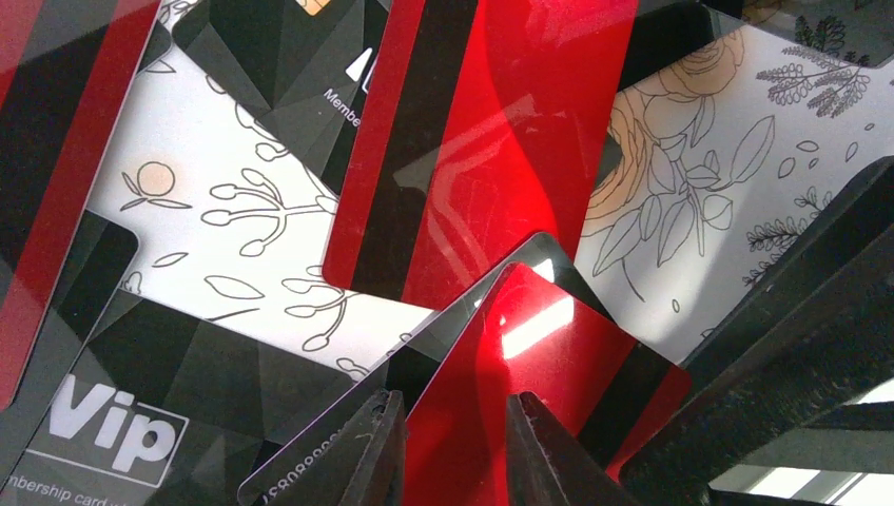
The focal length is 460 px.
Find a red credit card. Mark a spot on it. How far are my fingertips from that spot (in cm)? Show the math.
Where the fingertips would meet: at (457, 416), depth ≈ 9.5 cm
Red credit card: at (473, 168), depth ≈ 10.0 cm
Ahead = object depth − fingertip depth = 10.0 − 9.5 = 0.5 cm
Right of the fingertips ≈ 0.4 cm
Down from the fingertips ≈ -5.3 cm
Total distance = √(ahead² + right² + down²) = √(0.5² + 0.4² + (-5.3)²) = 5.3 cm
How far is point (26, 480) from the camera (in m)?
0.09
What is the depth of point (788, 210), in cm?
11.8
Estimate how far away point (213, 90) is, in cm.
9.0
